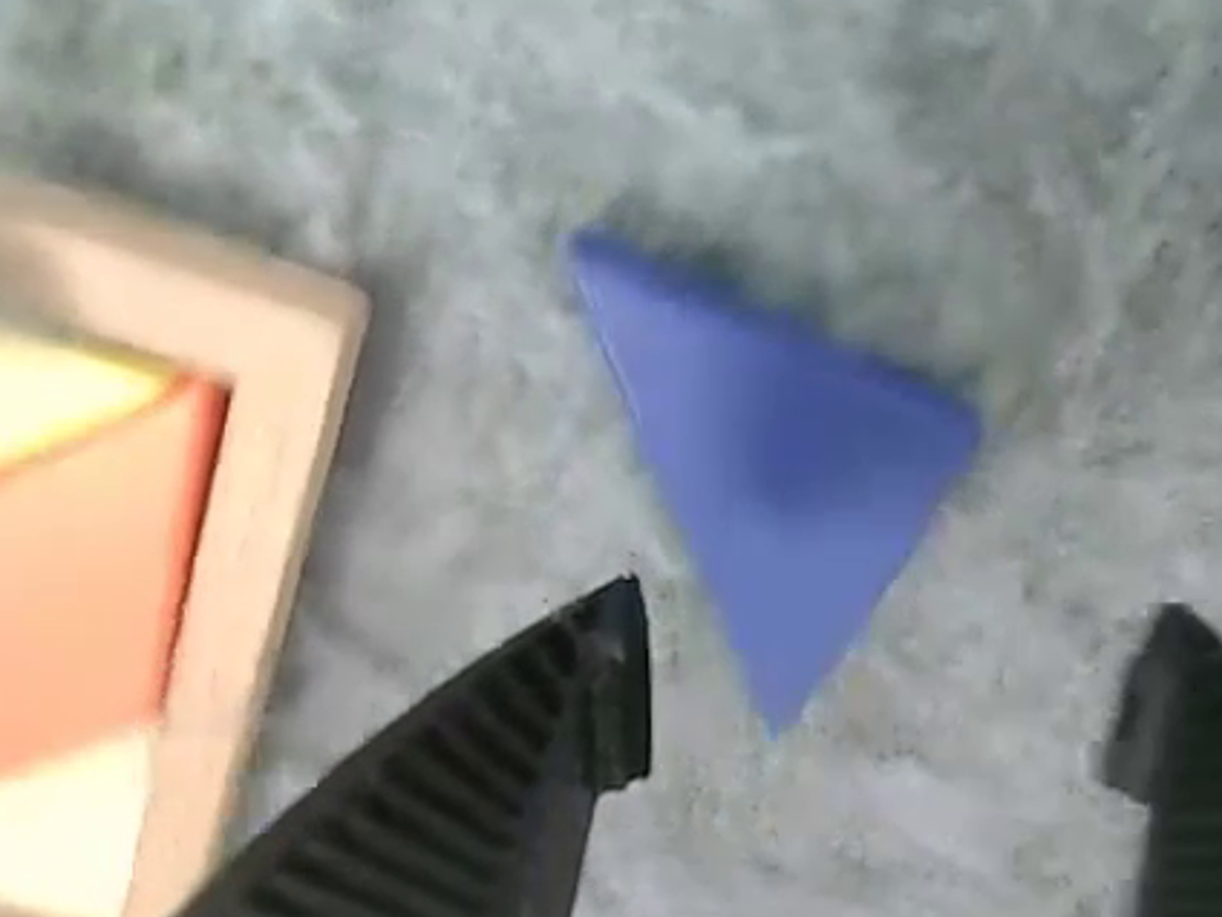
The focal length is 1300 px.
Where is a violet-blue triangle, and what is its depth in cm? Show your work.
Location: (773, 445)
Edges: (658, 490), (914, 371)
Size in pixels = sqrt((914 - 658)^2 + (490 - 371)^2) = 282 px
Real size ≈ 3.0 cm
Distance from the camera = focal length * real size / size in pixels = 1300 * 3.0 / 282 = 13.8 cm
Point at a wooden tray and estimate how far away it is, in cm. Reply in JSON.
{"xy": [283, 422], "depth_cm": 13.2}
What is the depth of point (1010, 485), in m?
0.145
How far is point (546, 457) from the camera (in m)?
0.145
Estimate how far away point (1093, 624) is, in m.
0.154
